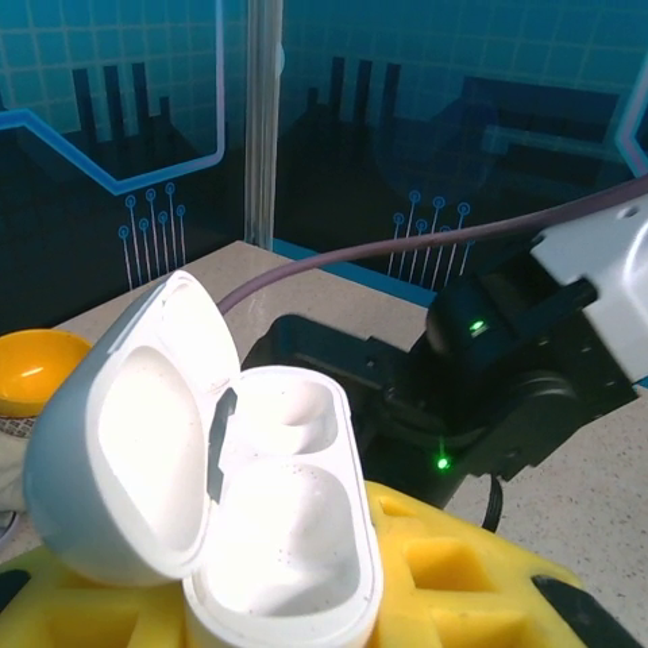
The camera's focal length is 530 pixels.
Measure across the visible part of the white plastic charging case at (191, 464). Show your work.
Physical size ≈ 4.0 cm
Endpoints: (74, 378), (379, 603)
Size in pixels = √((379 - 74)² + (603 - 378)²) = 379 px
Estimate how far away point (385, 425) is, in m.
0.235
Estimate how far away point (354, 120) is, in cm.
76.8
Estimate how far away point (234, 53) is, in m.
0.773
